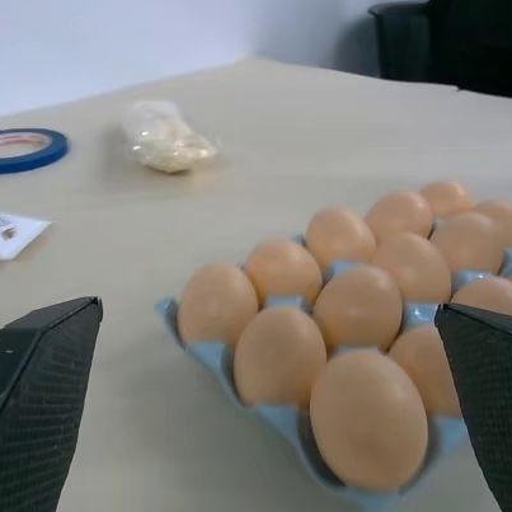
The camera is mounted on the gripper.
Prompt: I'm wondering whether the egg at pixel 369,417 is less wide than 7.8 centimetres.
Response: yes

